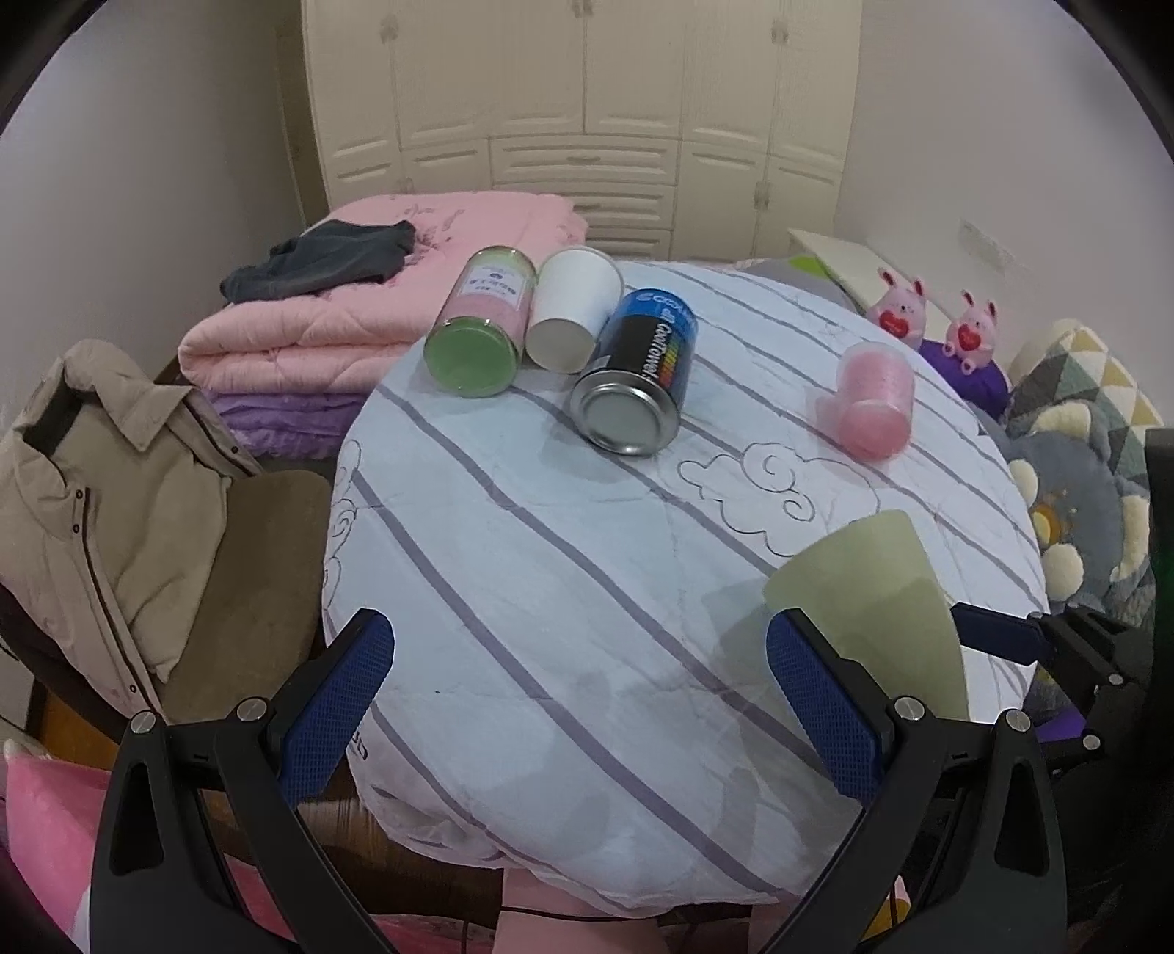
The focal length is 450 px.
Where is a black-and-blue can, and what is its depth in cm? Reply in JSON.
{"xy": [629, 395], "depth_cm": 23.8}
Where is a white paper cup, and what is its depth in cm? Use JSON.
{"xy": [580, 282], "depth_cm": 30.9}
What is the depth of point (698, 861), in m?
0.129
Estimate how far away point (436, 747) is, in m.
0.162
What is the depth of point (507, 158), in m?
1.529
